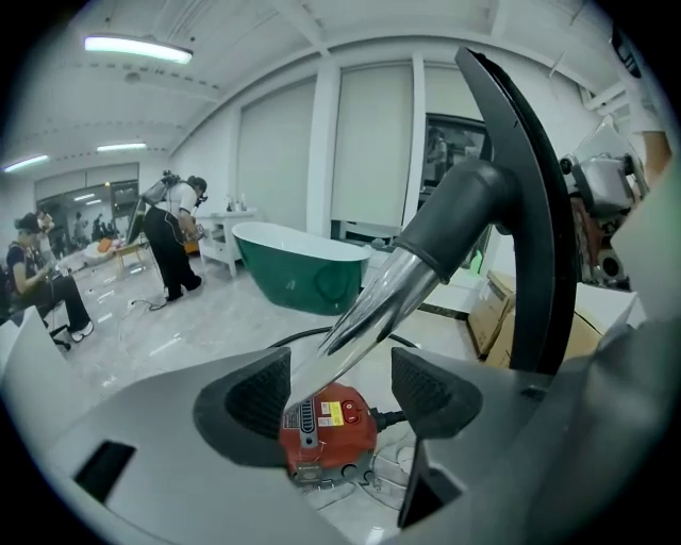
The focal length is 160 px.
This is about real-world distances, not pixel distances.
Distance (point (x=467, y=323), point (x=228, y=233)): 2.8m.
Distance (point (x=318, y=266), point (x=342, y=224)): 1.2m.
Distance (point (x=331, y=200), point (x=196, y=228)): 1.5m.
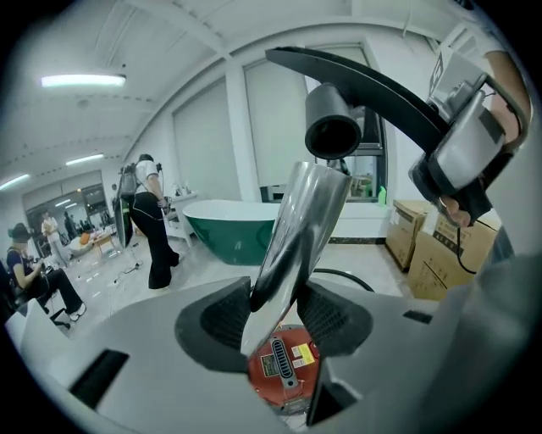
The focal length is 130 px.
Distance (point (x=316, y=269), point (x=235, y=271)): 0.8m.
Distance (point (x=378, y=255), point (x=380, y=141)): 1.3m.
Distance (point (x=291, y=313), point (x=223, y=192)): 1.9m.
